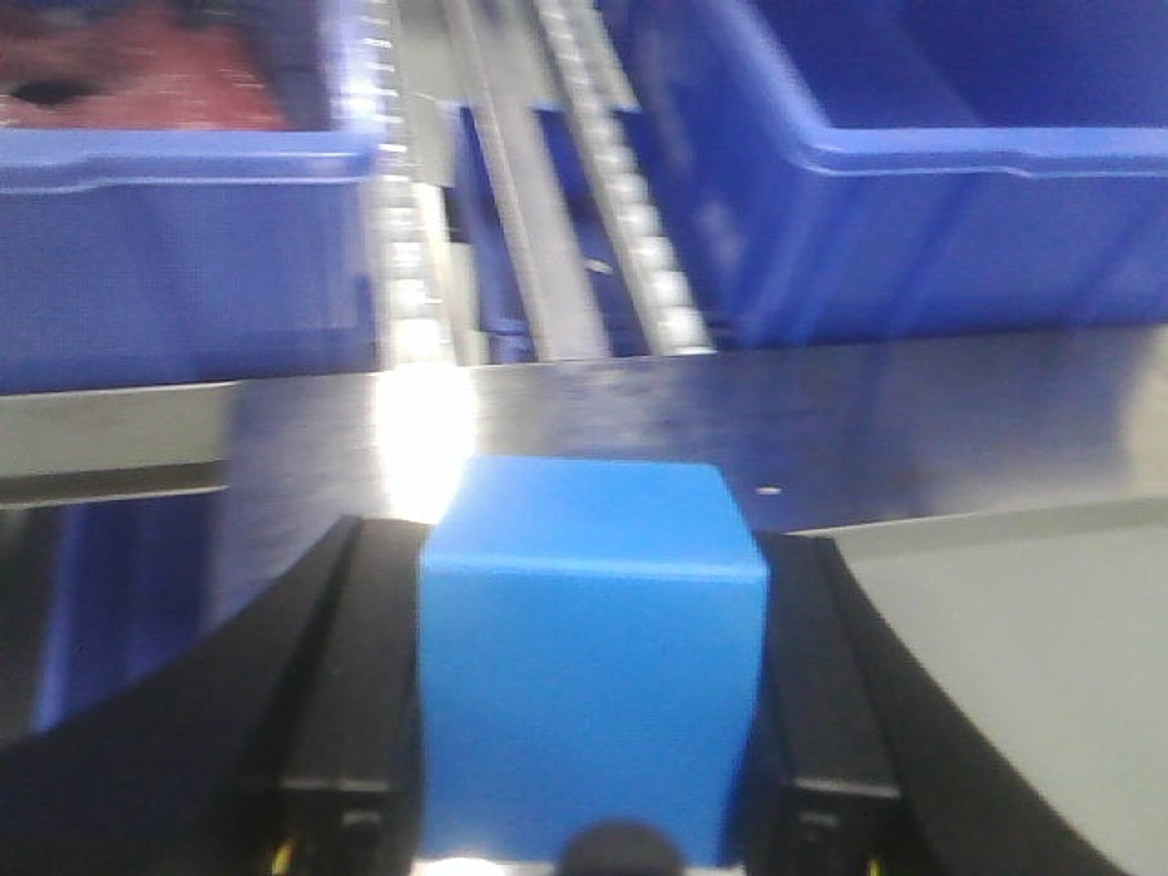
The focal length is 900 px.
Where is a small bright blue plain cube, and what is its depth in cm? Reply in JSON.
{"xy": [590, 637], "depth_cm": 9.2}
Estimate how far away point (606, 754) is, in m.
0.098
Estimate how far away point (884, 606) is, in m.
0.394
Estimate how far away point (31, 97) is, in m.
0.587
